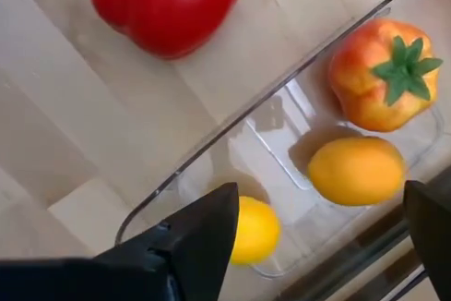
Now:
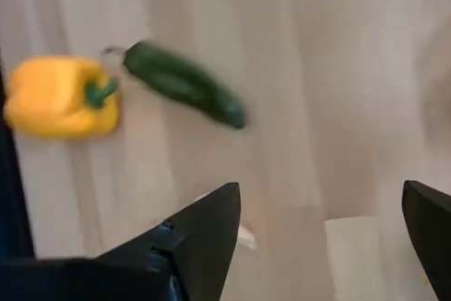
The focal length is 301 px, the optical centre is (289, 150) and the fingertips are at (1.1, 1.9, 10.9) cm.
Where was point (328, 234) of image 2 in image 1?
[60, 218]
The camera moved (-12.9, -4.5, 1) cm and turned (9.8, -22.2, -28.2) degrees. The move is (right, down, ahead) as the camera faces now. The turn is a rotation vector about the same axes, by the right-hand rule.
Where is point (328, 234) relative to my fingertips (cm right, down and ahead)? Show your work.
In image 1: (60, 218)
Lens distortion: small
Corrected for the turn = (60, 218) rotated by (-9.8, 22.2, 28.2) degrees = (187, 181)
Disparity in x = 187 − 328 = -141 px
Pixels from centre = 187 − 289 = -102 px
Depth = (focal length × move right − pixels from centre × move ahead) / disparity = (301 × (-12.9) − (-102) × 1) / (-141) = (-3882.9 − (-102)) / (-141) = -3780.9 / (-141) = 26.8 cm
Right of the camera = (x − centre x) × depth / focal length = (328 − 289) × 26.8 / 301 = 3.5 cm
Down from the camera = (y − centre y) × depth / focal length = (234 − 150) × 26.8 / 301 = 7.5 cm
From the fingertips = (right, down, depth) − fingertips = (3.5, 7.5, 26.8) − (1.1, 1.9, 10.9) = (2.4, 5.6, 15.9) cm
Would the fingertips close on that exact spot? no
